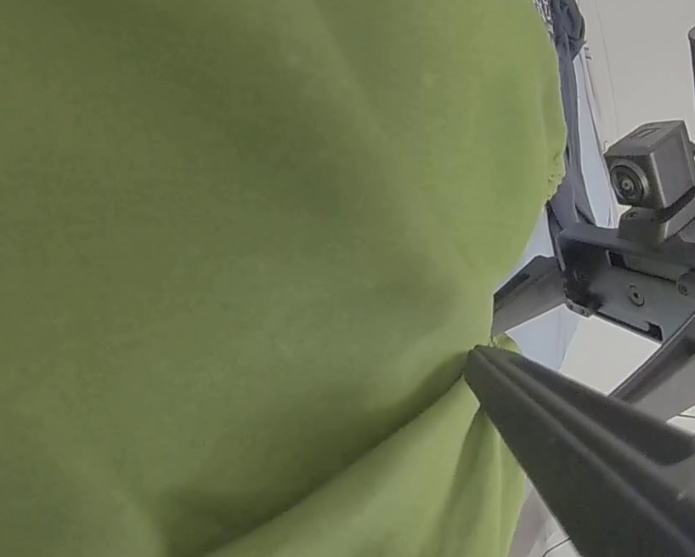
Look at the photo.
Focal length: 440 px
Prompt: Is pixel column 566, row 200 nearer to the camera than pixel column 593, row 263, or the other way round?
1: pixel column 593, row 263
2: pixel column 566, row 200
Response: 1: pixel column 593, row 263

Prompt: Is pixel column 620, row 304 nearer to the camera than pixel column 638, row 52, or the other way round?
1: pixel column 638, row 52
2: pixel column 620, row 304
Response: 2: pixel column 620, row 304

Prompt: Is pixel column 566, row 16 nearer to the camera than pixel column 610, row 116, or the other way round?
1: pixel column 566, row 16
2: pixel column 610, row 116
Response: 1: pixel column 566, row 16

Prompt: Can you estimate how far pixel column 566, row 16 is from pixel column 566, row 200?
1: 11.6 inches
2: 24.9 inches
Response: 1: 11.6 inches

